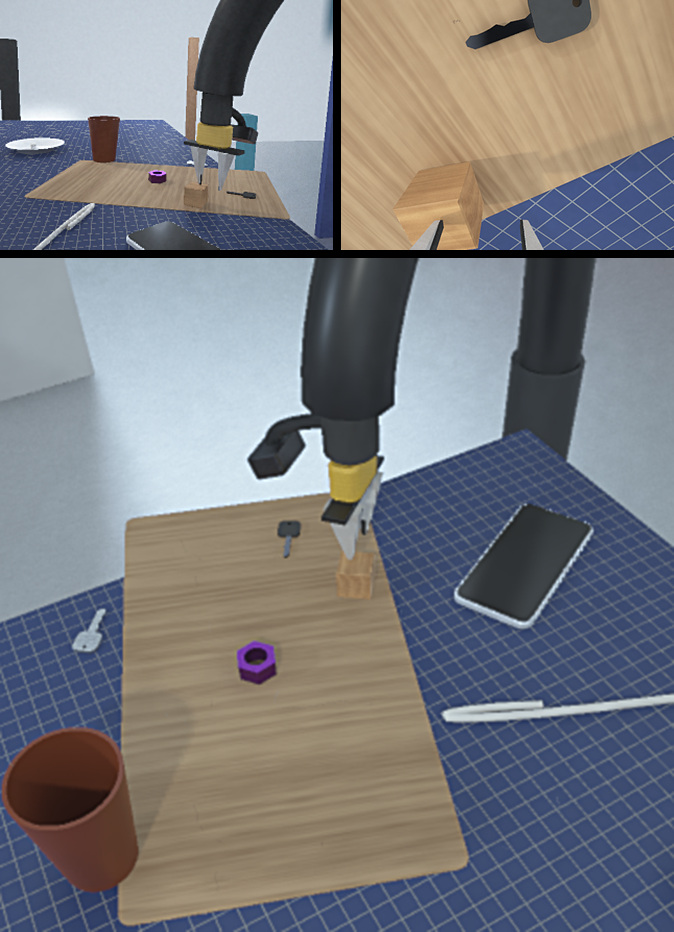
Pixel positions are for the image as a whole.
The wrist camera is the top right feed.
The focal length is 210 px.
(1) What distance separates the surface at x=473, y=19 from the camera? Report lengths in inches.
Solution: 3.5 inches.
(2) How far into the scene is the key at pixel x=544, y=16, counting from the camera? Report lengths in inches.
Solution: 3.4 inches.
(3) From where this photo was taken, how far away is the cube at pixel x=444, y=203? Report lengths in inches.
Solution: 3.5 inches.
(4) Next: the surface at x=646, y=203 or the surface at x=468, y=123, which is closer to the camera?
Solution: The surface at x=468, y=123.
